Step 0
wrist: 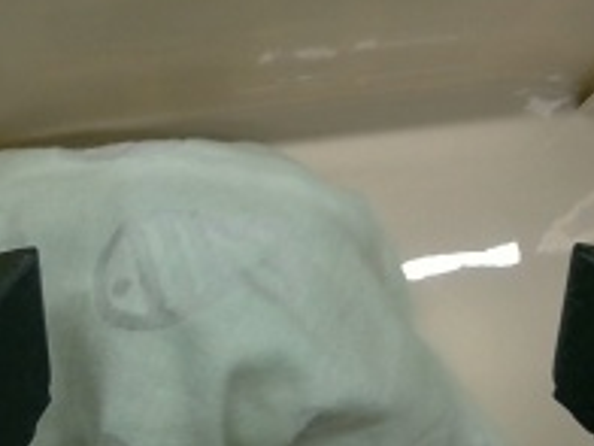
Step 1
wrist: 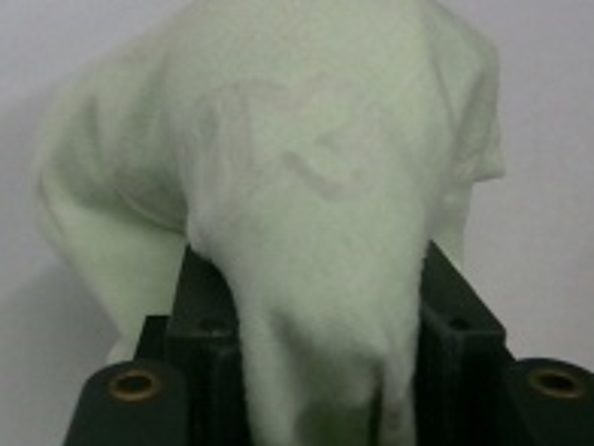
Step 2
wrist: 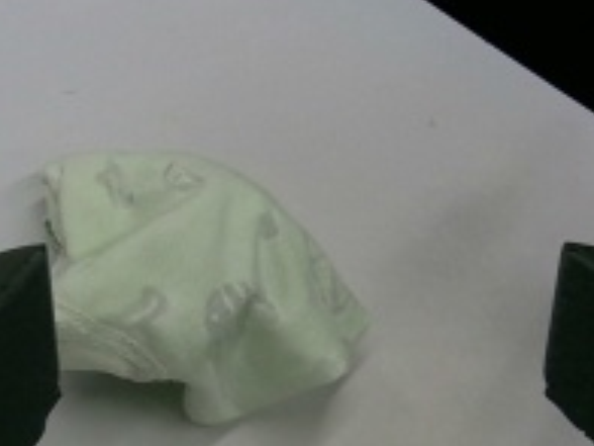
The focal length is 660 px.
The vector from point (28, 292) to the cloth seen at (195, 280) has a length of 110 mm.
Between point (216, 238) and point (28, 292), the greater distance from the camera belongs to point (216, 238).
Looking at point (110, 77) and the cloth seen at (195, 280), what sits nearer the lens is the cloth seen at (195, 280).
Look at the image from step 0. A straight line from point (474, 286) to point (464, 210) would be 22 mm long.
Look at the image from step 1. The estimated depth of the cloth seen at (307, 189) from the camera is 79 mm.
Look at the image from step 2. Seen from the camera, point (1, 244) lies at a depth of 242 mm.
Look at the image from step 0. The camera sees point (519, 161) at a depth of 199 mm.
